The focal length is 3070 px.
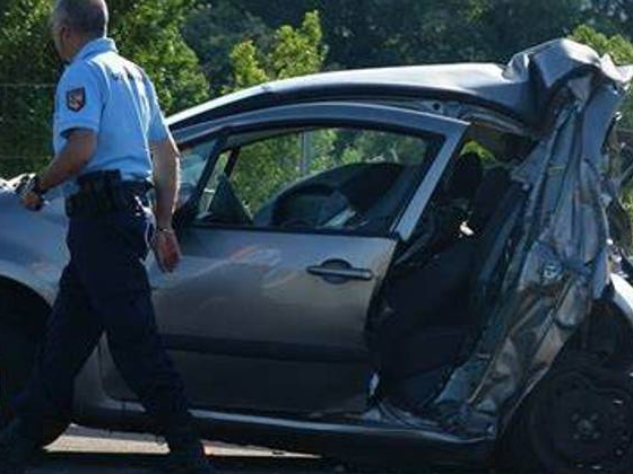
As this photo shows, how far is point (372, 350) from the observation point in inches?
457

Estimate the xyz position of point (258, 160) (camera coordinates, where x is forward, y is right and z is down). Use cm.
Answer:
(1228, -23, -31)

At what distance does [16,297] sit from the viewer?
12.0 metres

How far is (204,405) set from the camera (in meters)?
11.7

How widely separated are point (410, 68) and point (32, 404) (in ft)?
7.78

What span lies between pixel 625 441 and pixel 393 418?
94 centimetres

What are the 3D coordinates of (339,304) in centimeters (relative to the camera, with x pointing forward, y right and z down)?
(1159, 9, 25)

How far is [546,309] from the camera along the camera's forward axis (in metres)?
11.7

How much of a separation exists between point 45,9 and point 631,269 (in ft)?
53.3

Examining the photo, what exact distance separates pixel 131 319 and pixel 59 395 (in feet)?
1.75

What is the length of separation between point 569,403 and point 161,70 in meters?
19.2

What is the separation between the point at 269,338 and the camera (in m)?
11.6

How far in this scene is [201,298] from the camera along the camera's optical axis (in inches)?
457

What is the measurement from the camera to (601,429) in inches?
470

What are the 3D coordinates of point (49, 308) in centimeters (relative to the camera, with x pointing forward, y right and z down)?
(1188, -103, 28)

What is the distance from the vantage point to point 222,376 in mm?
11634

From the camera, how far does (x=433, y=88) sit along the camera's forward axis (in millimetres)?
11966

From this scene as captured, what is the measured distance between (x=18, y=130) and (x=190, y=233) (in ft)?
41.2
